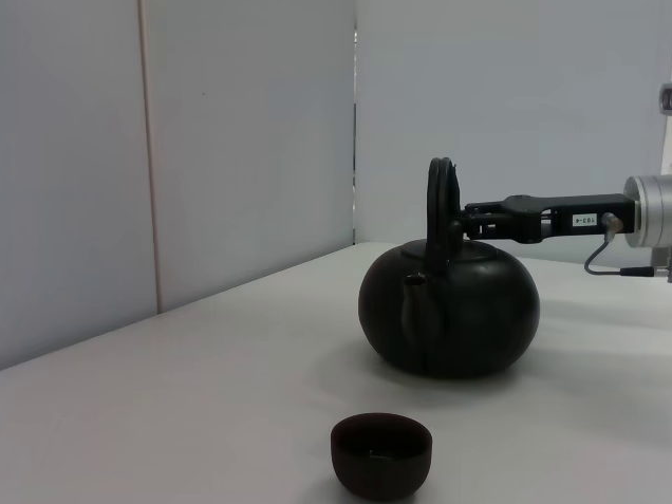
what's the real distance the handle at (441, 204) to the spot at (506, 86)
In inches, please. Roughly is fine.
18
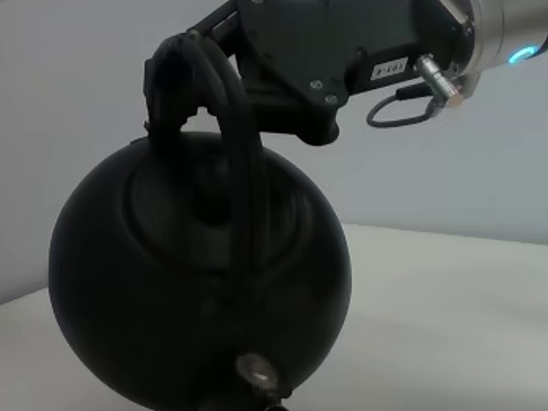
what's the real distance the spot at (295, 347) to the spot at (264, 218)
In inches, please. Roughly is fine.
2
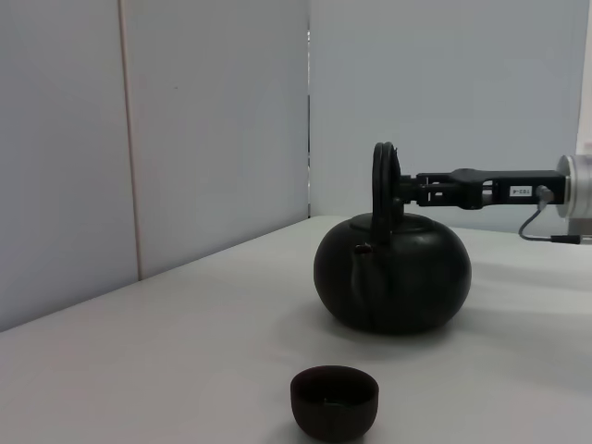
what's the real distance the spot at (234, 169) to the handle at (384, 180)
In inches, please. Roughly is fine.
14
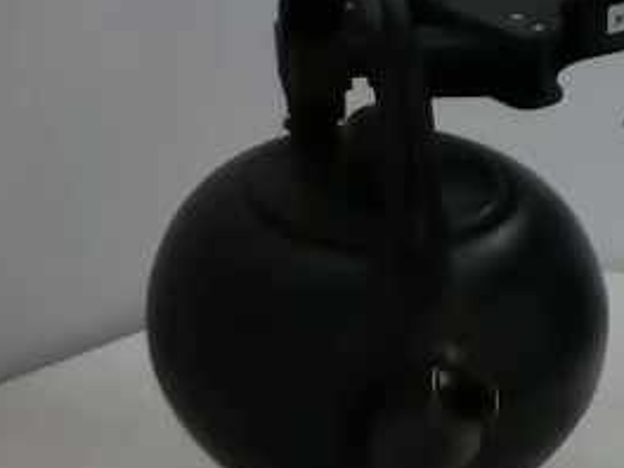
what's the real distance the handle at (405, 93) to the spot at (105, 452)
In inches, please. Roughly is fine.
11
